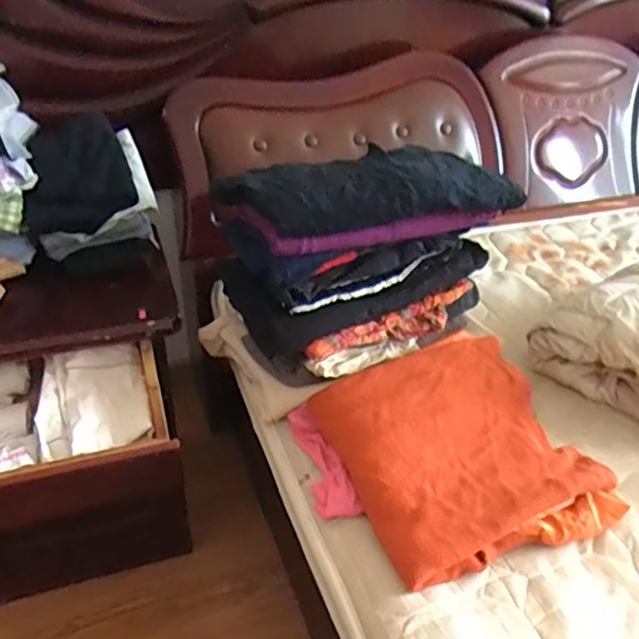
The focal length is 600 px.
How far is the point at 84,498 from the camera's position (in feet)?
2.583

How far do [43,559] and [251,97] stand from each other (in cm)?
94.8

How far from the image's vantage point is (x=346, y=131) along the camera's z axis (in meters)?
1.251

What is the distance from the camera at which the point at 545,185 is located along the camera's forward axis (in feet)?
4.913

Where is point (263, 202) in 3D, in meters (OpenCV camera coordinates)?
(-0.076, -0.159, 0.819)

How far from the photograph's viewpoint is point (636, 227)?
4.921 feet

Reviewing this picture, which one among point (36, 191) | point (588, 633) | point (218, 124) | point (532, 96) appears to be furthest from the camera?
point (532, 96)

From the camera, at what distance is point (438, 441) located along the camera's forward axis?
0.746 metres

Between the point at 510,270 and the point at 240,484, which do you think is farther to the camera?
the point at 240,484

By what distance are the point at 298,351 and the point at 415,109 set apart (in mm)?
740

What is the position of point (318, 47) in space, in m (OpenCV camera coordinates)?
(-0.003, -0.615, 1.365)

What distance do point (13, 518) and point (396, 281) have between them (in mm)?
590

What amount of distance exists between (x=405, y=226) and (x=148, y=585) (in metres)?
0.846

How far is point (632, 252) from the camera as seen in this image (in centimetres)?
138.7

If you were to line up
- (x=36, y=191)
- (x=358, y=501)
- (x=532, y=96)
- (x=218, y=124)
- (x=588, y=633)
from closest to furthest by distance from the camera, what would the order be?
(x=588, y=633)
(x=358, y=501)
(x=36, y=191)
(x=218, y=124)
(x=532, y=96)

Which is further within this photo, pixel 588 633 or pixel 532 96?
pixel 532 96

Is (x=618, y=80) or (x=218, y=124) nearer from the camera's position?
(x=218, y=124)

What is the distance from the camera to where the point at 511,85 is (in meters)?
1.386

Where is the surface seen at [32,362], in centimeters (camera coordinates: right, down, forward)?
(-43.0, 6.5, 90.5)

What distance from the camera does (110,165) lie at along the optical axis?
38.30 inches

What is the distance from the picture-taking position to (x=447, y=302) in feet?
2.931

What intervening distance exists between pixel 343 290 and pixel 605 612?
478 mm

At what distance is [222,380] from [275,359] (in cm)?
73.2
